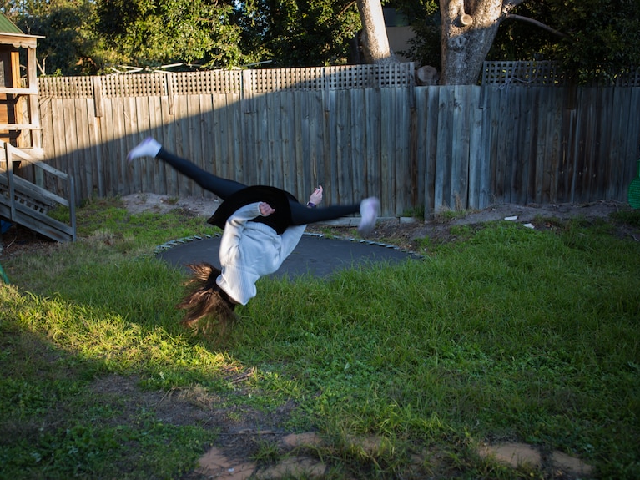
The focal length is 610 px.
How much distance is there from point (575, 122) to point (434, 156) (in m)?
1.95

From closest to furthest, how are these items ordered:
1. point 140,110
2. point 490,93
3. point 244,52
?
point 490,93, point 140,110, point 244,52

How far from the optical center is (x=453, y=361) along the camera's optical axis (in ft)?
14.1

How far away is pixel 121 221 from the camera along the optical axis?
9072mm

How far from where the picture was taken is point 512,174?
859cm

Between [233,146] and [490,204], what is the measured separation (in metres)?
3.97

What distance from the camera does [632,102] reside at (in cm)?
827

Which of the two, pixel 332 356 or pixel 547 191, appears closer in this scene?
pixel 332 356

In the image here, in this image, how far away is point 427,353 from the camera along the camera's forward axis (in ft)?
14.4

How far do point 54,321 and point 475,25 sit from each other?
7.16m

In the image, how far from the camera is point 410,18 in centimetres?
1216

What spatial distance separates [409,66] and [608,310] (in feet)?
16.1

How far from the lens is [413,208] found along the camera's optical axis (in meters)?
8.97

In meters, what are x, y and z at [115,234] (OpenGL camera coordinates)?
(-2.81, 0.08, -8.35)

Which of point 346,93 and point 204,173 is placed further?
point 346,93

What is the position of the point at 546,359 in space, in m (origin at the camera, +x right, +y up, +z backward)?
(1.58, -0.83, -4.27)

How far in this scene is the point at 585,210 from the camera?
321 inches

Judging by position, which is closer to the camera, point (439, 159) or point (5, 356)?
point (5, 356)

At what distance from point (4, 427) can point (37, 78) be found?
8.19 m

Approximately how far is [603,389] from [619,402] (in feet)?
0.64

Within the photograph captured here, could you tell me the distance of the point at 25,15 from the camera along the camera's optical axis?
1688cm

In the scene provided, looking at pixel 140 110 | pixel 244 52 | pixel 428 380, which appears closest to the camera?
pixel 428 380

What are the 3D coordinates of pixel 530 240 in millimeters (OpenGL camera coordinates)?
(2474, 0, -7195)
